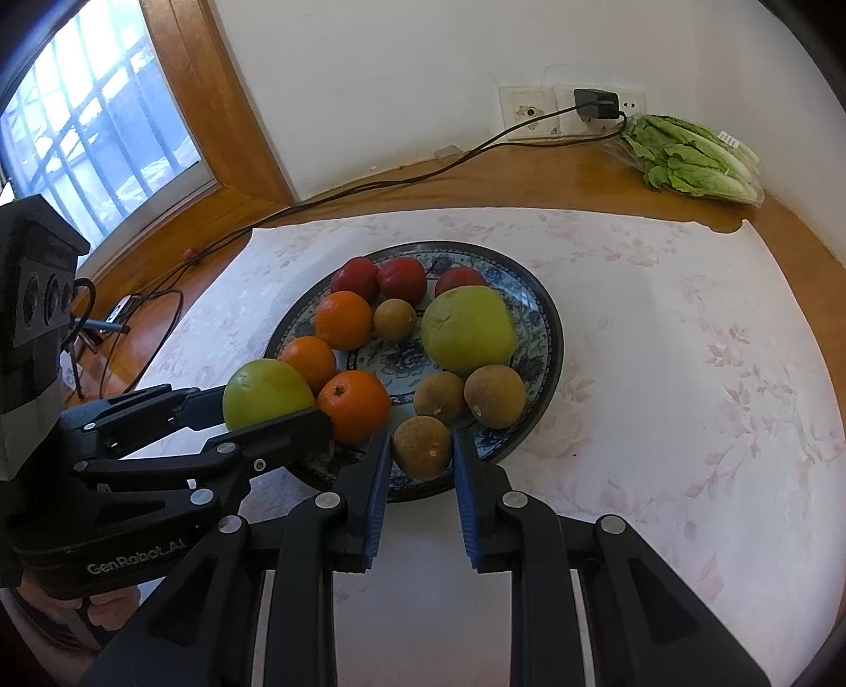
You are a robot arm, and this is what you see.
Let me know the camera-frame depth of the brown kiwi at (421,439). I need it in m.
0.112m
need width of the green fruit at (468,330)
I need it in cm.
4.2cm
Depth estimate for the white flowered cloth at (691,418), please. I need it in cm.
12.1cm
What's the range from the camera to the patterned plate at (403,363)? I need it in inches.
7.2in
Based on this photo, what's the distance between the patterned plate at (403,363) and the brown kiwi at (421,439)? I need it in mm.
76mm
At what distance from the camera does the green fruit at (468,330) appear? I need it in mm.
138mm
